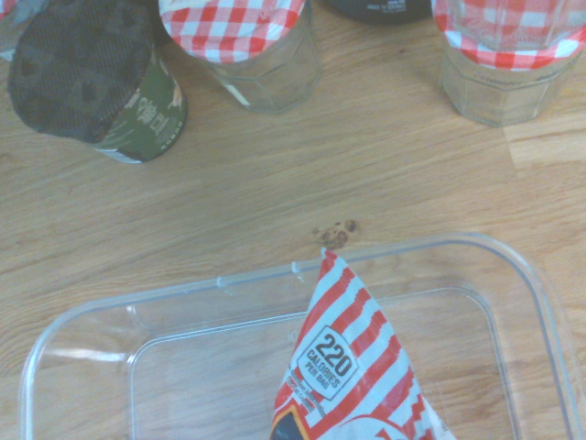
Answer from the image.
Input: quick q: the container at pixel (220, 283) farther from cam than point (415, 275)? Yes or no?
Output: no
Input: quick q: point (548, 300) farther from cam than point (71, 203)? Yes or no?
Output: no
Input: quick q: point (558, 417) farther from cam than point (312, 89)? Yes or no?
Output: no
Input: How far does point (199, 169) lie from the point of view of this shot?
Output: 0.387 meters
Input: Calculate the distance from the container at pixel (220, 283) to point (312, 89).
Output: 0.160 meters
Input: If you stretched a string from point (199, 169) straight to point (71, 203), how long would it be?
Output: 0.099 meters
